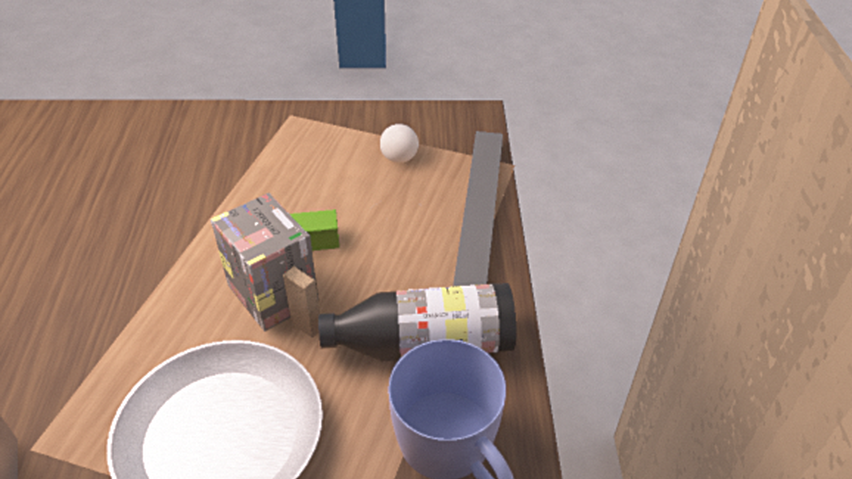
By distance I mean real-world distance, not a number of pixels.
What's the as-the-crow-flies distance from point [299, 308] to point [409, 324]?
About 4.0 inches
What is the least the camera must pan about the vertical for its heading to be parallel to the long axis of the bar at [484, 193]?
About 8°
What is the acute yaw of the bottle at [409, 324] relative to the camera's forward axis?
About 84°
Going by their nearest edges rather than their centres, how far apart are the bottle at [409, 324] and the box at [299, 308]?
About 0.3 inches
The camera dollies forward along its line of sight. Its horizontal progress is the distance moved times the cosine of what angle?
About 46°
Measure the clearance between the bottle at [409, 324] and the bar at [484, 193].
About 0.7 inches
